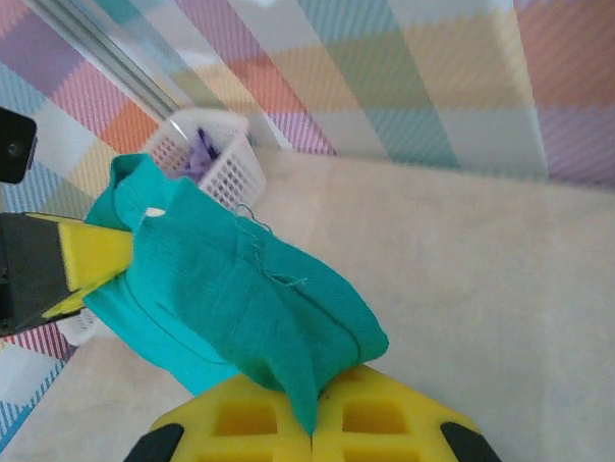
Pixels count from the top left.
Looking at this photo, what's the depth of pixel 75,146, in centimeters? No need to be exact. 64
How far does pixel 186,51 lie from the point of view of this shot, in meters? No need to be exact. 0.53
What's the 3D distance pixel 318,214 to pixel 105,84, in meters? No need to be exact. 0.44
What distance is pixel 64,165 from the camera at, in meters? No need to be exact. 0.63
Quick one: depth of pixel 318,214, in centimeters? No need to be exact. 50
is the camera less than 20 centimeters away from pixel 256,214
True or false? false
